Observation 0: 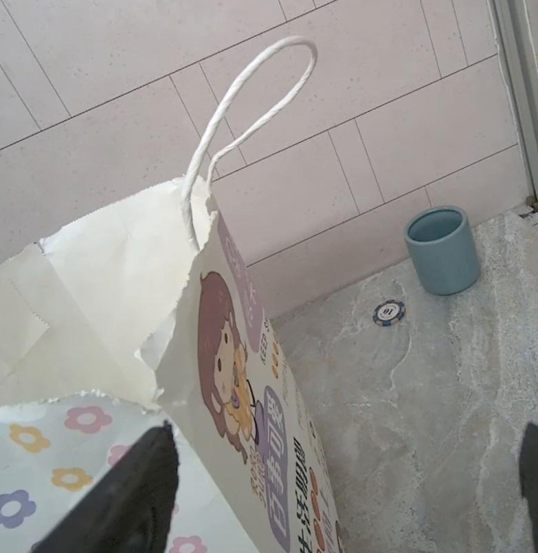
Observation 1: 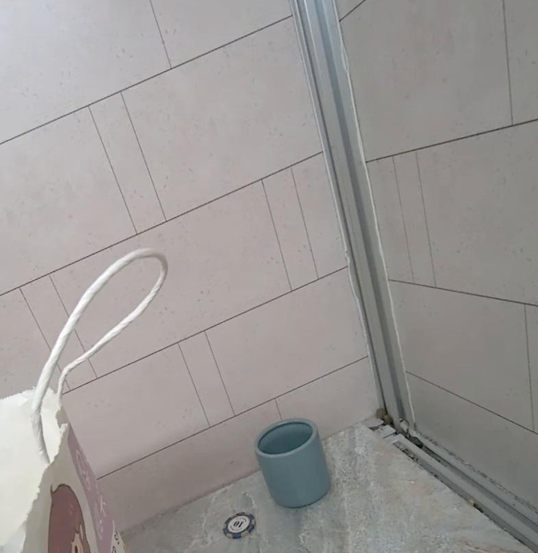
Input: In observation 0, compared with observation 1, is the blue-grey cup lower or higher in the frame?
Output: Higher.
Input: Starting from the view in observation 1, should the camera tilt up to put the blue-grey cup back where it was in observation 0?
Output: No.
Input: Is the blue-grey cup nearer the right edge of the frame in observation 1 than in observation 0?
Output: No.
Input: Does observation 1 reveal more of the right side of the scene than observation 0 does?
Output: Yes.
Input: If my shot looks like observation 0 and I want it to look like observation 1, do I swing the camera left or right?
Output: Right.
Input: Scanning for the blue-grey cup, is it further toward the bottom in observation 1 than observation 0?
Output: Yes.
